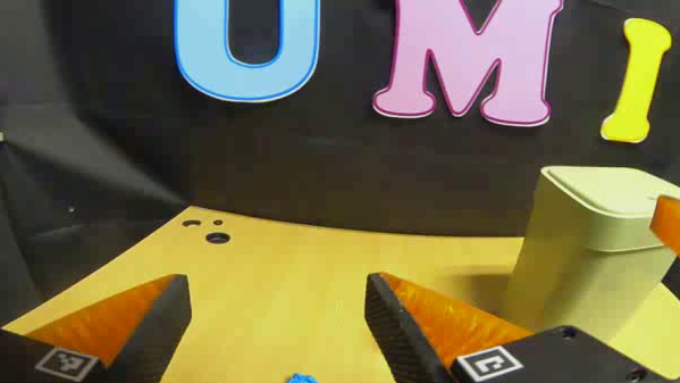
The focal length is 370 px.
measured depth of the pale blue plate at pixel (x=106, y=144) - Pale blue plate not found
depth to pixel (x=477, y=249) - 32.0 in
real distance pixel (x=518, y=333) to pixel (x=240, y=119) - 26.6 in
